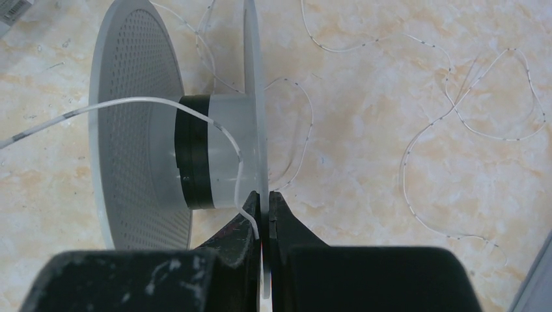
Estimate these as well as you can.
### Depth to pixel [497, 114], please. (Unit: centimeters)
35.1

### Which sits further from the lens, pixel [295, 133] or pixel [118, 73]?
pixel [295, 133]

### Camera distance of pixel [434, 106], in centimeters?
33.9

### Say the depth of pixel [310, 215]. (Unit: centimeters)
31.9

